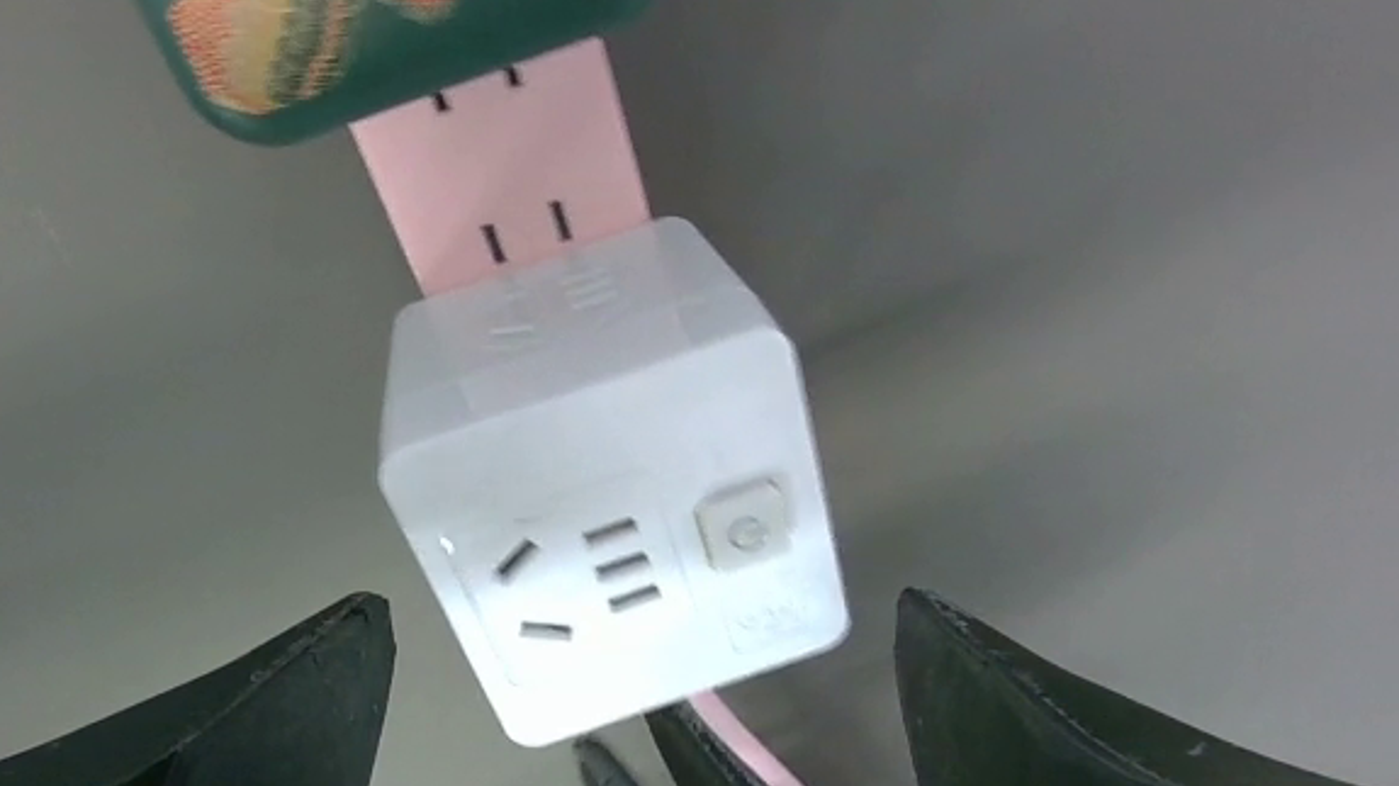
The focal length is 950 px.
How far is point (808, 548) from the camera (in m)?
0.15
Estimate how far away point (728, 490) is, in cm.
13.9
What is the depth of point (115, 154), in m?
0.18
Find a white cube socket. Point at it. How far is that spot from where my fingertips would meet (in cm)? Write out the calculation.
Where the fingertips would meet: pixel (638, 613), depth ≈ 14.9 cm
White cube socket: pixel (602, 475), depth ≈ 13.5 cm
Ahead = object depth − fingertip depth = 13.5 − 14.9 = -1.4 cm
Right of the fingertips ≈ -0.5 cm
Down from the fingertips ≈ -2.1 cm
Distance = √(ahead² + right² + down²) = √((-1.4)² + (-0.5)² + (-2.1)²) = 2.6 cm
